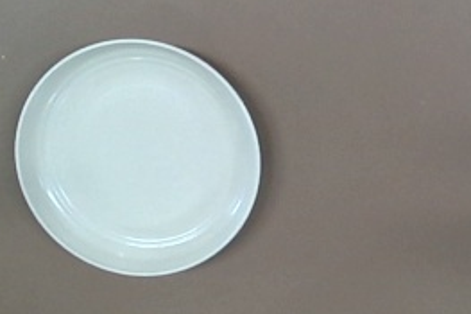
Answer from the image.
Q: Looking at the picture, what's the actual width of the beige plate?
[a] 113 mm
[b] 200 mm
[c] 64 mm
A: b
